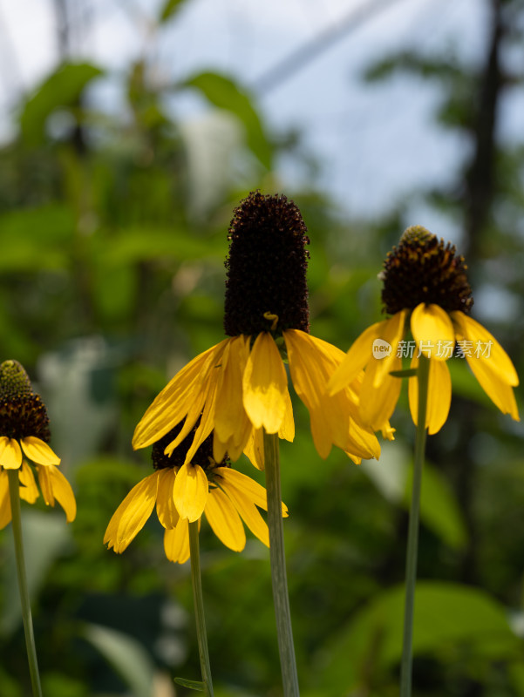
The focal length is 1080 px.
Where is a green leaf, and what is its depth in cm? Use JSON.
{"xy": [429, 632], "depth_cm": 79.1}
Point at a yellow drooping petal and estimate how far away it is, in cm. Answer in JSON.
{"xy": [316, 395], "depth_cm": 28.9}
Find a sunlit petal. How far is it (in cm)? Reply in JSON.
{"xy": [176, 399], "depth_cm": 29.7}
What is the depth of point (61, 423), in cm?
77.7
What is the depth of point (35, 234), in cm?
91.6
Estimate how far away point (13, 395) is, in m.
0.32
